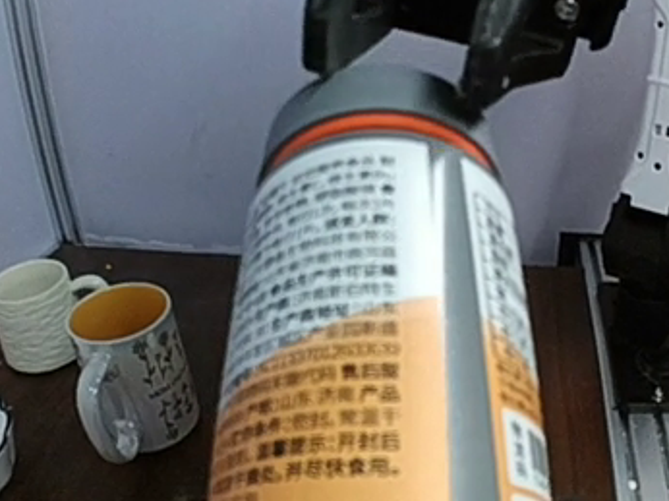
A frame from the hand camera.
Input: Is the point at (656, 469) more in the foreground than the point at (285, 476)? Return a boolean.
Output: false
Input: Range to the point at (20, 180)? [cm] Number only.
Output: 85.1
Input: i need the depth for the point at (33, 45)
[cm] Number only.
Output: 82.3
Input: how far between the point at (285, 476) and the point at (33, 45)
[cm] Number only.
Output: 91.3
